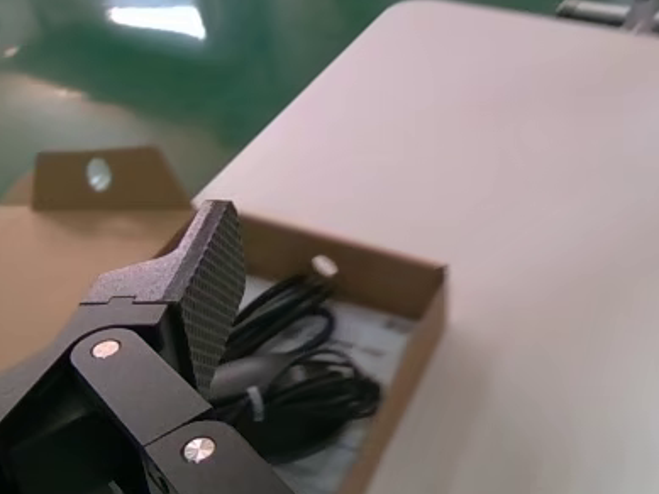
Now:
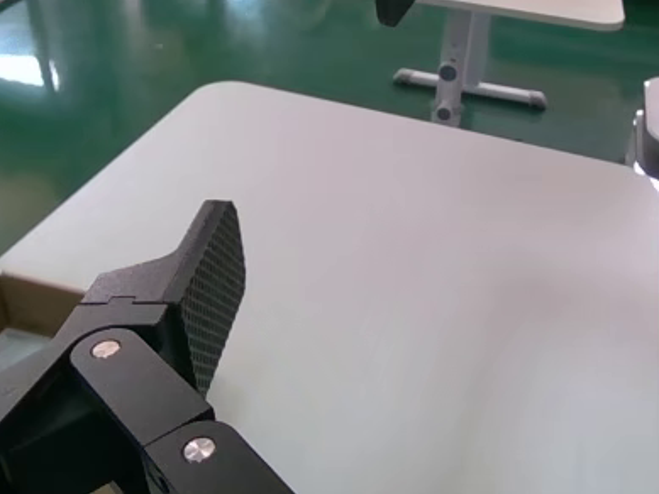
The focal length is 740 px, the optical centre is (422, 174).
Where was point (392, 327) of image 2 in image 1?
[653, 275]
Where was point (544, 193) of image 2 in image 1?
out of view
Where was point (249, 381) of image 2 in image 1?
[492, 336]
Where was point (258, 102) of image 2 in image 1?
[453, 21]
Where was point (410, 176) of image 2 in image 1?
[643, 99]
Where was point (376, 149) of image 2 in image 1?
[597, 69]
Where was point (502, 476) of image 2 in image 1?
out of view
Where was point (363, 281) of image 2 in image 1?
[608, 220]
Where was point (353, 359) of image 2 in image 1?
[612, 313]
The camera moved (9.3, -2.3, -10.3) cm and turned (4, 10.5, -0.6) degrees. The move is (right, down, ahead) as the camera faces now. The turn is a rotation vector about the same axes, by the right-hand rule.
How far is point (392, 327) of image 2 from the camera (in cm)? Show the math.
In image 1: (653, 275)
Lens distortion: small
With the camera's turn undone = (653, 275) rotated by (-4, -10.5, 0.6) degrees = (511, 325)
Disparity in x = 511 - 392 = 119 px
Pixels from centre = 511 - 422 = 89 px
Depth = (focal length * move right - pixels from centre * move ahead) / disparity = (740 * 9.3 - 89 * (-10.3)) / 119 = (6882 - (-916.7)) / 119 = 7798.7 / 119 = 65.5 cm
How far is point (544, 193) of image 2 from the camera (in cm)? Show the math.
In image 1: out of view, so can't triangulate
Depth ~ 82.1 cm
